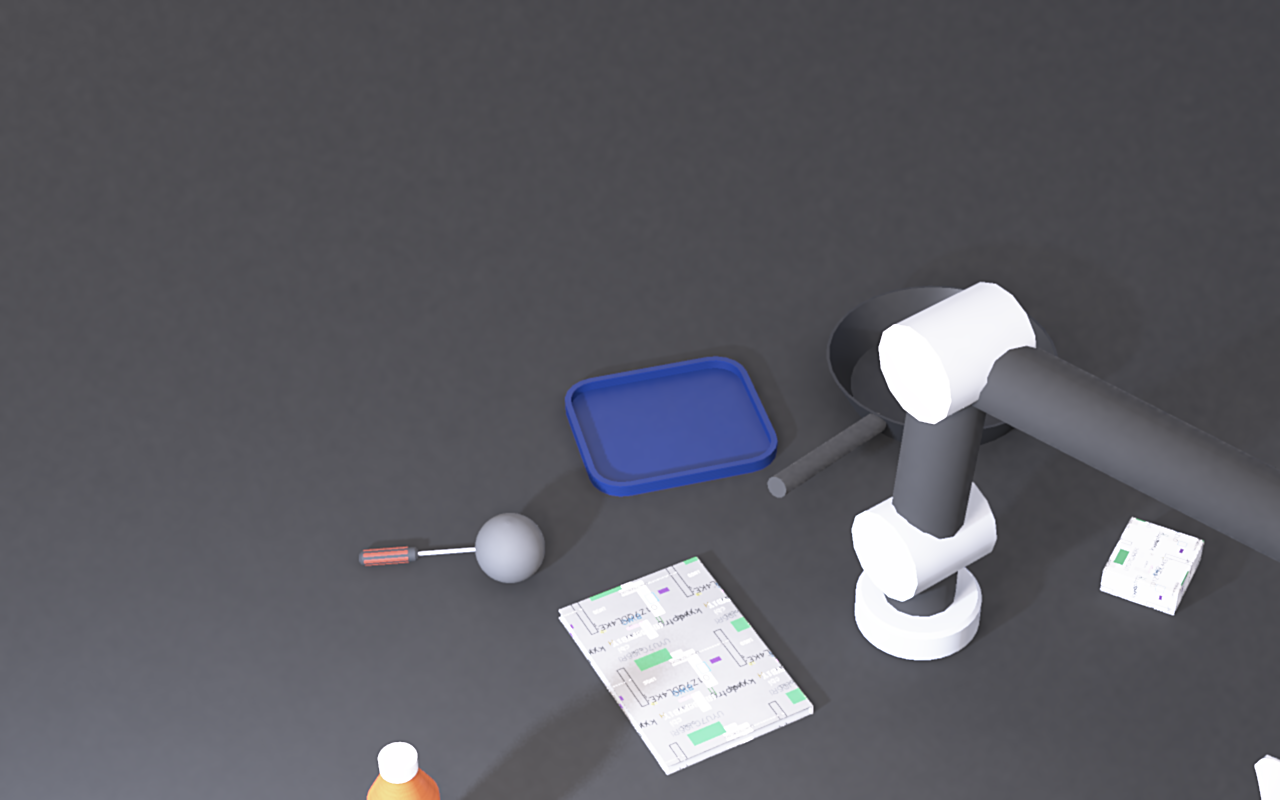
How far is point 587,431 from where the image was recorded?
225.0 cm

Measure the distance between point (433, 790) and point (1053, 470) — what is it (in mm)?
774

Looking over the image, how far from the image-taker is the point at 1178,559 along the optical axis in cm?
205.5

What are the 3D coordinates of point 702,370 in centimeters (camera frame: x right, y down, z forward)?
(6.7, -3.1, 232.1)

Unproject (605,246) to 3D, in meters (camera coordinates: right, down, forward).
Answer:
(-0.040, -0.176, 2.499)

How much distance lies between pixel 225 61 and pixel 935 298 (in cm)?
103.1

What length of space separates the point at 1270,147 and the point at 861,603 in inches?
37.82

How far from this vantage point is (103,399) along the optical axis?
7.580ft

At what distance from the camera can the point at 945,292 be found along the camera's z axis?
2.354 metres

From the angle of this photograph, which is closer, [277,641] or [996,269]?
[277,641]

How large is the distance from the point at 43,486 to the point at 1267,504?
47.15 inches

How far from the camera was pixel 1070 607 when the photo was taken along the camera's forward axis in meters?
2.049

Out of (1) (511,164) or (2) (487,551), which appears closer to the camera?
(2) (487,551)

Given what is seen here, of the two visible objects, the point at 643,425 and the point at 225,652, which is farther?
the point at 643,425

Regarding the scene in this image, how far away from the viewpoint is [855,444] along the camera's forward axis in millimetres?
2163

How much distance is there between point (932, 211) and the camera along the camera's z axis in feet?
8.327

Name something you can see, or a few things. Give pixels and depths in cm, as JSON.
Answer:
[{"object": "tray", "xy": [669, 426], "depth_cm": 225.3}, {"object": "ball", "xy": [510, 547], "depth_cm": 204.5}]

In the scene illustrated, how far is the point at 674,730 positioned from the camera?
192.9 cm
